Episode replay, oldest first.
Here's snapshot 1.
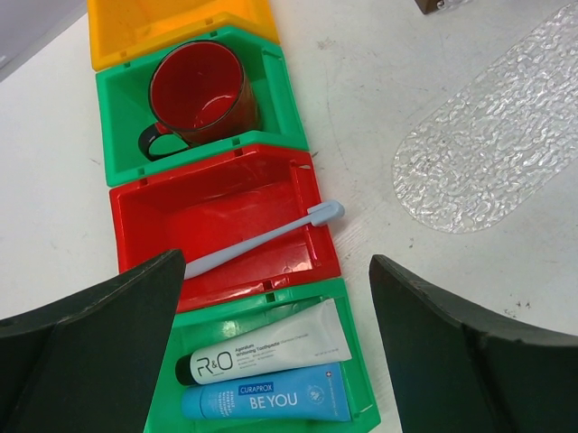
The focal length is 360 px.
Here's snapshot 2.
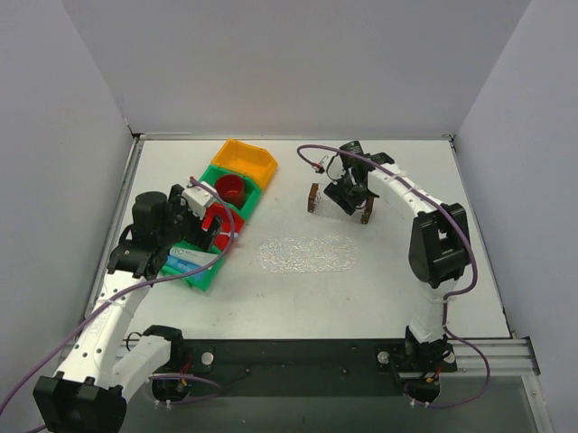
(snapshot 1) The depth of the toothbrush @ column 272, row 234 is 0.318 metres.
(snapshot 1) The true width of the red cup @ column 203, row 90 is 0.089 metres.
